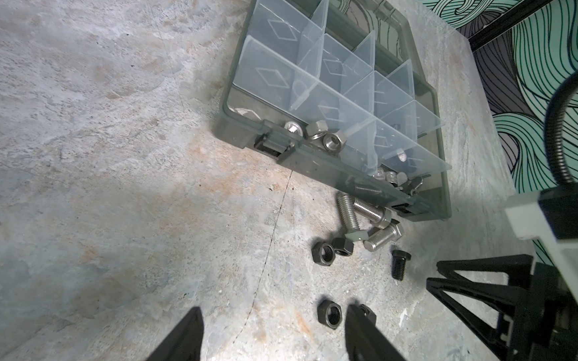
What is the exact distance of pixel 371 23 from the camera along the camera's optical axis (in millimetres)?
421

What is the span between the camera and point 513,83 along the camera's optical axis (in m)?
0.655

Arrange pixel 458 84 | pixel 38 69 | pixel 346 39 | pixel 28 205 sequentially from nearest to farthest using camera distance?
pixel 28 205 → pixel 38 69 → pixel 346 39 → pixel 458 84

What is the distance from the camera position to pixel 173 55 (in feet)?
0.674

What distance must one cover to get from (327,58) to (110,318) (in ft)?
0.968

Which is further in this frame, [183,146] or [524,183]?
[524,183]

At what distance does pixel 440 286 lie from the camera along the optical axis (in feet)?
0.811

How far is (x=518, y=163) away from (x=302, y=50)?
27.47 inches

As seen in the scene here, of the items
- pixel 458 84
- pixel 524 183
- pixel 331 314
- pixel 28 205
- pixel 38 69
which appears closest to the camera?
pixel 28 205

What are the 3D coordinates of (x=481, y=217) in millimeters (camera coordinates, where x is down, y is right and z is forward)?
(65, 360, 444)

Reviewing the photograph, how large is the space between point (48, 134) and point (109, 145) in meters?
0.035

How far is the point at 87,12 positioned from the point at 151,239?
183 mm

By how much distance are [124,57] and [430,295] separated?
0.423 meters

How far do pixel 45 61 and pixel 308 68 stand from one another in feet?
0.707

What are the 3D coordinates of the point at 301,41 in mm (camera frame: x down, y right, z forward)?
(-141, 12, 247)

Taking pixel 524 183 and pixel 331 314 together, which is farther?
pixel 524 183

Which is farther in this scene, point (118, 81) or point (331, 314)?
point (331, 314)

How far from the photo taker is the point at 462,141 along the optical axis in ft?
1.609

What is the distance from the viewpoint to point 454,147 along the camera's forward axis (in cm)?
46.3

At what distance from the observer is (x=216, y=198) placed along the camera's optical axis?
191 mm

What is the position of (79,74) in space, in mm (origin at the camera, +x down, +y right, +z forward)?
(-76, -160, 161)

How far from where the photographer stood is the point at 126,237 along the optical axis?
5.89 inches

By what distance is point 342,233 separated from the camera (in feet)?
0.837
